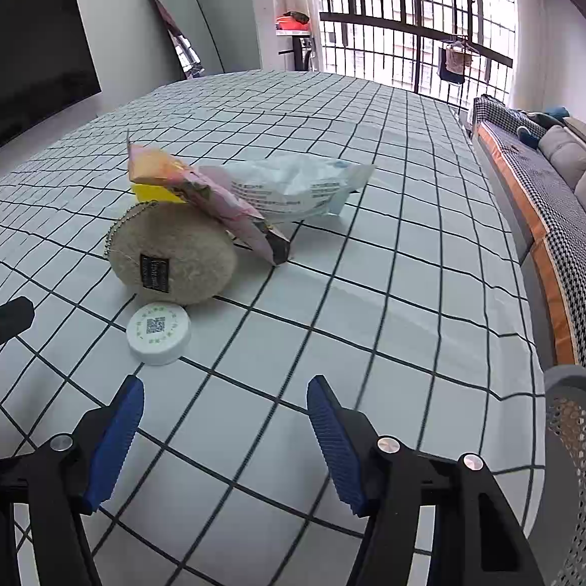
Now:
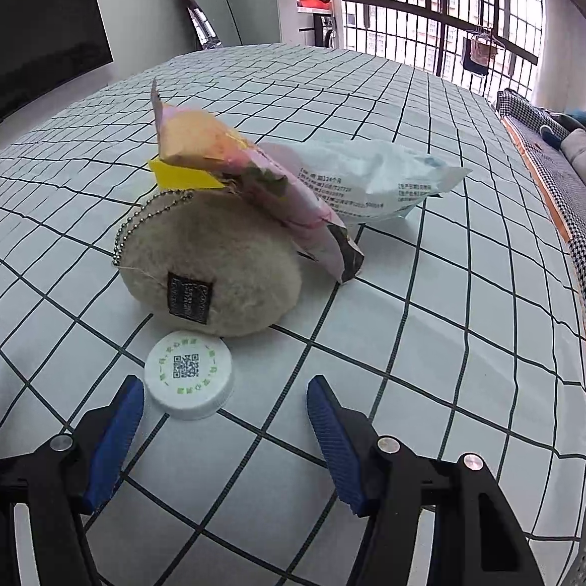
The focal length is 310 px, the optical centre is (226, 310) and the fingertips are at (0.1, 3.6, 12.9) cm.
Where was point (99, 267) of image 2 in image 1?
[95, 268]
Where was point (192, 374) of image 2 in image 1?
[160, 330]
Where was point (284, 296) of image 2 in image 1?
[222, 270]
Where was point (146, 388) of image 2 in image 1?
[127, 347]
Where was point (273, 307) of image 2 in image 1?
[213, 278]
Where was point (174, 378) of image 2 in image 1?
[147, 333]
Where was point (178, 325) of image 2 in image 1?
[151, 298]
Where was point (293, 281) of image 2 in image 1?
[228, 260]
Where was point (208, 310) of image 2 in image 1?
[168, 280]
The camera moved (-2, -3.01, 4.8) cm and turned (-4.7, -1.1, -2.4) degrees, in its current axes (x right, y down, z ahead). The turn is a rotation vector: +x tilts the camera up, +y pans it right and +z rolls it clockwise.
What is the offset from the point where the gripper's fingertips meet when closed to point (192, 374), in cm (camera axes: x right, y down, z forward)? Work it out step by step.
Match in image 1: (160, 330)
Lens distortion: small
With the camera's turn undone = (160, 330) rotated by (4.7, 1.1, 2.4) degrees = (166, 302)
Parallax in y = 302 - 374 = -72 px
Pixels from centre = 302 - 310 = -8 px
Depth = (focal length · move down - pixels from centre · move ahead) / parallax = (310 · (-3.01) - (-8) · 4.8) / (-72) = (-933.1 - (-38.4)) / (-72) = -894.7 / (-72) = 12.4 cm
Right of the camera = (x - centre x) · depth / focal length = (192 - 226) · 12.4 / 310 = -1.4 cm
Down from the camera = (y - centre y) · depth / focal length = (374 - 310) · 12.4 / 310 = 2.6 cm
From the fingertips = (right, down, depth) - fingertips = (-1.4, 2.6, 12.4) - (0.1, 3.6, 12.9) = (-1.5, -1.0, -0.5) cm
Between the fingers? maybe
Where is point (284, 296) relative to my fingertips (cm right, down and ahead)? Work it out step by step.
Match in image 1: (222, 270)
Lens distortion: small
With the camera's turn undone = (222, 270) rotated by (4.7, 1.1, 2.4) degrees = (230, 244)
Parallax in x = 230 - 284 = -54 px
Pixels from centre = 230 - 226 = 4 px
Depth = (focal length · move right - pixels from centre · move ahead) / parallax = (310 · (-2) - 4 · 4.8) / (-54) = (-620 - 19.2) / (-54) = -639.2 / (-54) = 11.8 cm
Right of the camera = (x - centre x) · depth / focal length = (284 - 226) · 11.8 / 310 = 2.2 cm
Down from the camera = (y - centre y) · depth / focal length = (296 - 310) · 11.8 / 310 = -0.5 cm
From the fingertips = (right, down, depth) - fingertips = (2.2, -0.5, 11.8) - (0.1, 3.6, 12.9) = (2.1, -4.1, -1.1) cm
Between the fingers? no
